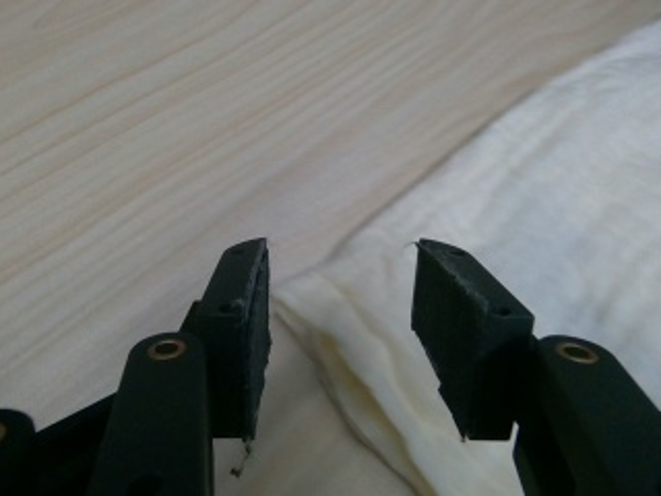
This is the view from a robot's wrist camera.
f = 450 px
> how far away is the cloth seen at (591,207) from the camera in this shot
0.179 meters
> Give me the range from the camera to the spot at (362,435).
0.135 meters
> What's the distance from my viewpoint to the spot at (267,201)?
0.165 meters
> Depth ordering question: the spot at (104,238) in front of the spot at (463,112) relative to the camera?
yes
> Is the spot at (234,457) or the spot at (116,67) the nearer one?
the spot at (234,457)
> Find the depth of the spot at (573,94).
0.204 meters
